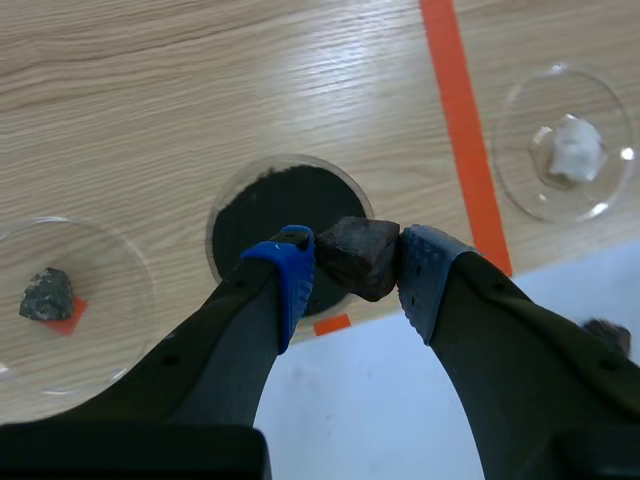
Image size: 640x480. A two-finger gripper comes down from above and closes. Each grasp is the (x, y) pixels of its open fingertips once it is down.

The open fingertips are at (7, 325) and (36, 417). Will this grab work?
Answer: No

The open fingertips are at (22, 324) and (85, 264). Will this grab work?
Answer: Yes

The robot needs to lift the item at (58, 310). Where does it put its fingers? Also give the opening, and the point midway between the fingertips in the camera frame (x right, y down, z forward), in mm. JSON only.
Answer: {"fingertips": [[46, 245], [74, 337]], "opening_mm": 49, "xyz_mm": [-134, 23, 198]}

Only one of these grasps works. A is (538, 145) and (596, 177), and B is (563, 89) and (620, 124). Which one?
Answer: A

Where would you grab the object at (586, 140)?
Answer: [[532, 144], [606, 153]]

